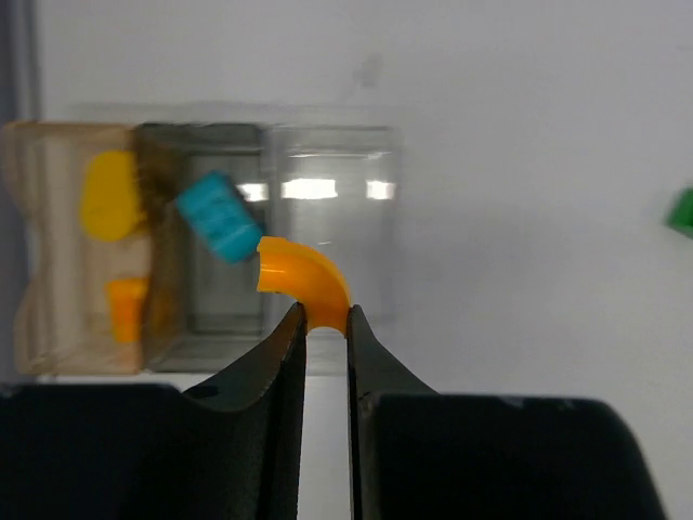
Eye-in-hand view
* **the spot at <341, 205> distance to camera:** 330 mm
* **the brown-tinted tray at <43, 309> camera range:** 294 mm
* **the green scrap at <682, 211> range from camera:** 322 mm
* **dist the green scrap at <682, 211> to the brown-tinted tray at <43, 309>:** 477 mm
